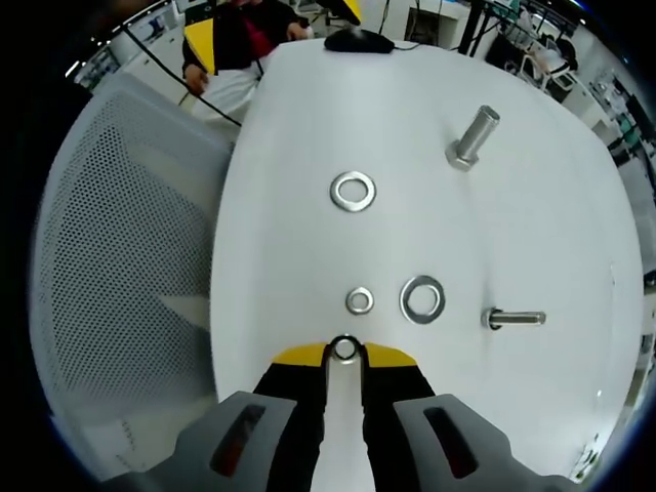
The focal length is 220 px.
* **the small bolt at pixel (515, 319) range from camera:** 103 mm
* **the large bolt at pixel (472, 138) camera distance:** 138 mm
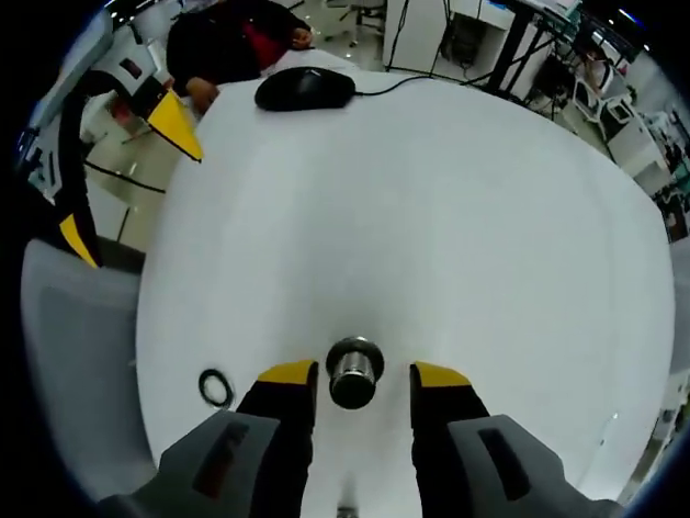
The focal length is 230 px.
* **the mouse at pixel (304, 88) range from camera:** 191 mm
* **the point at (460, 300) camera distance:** 151 mm
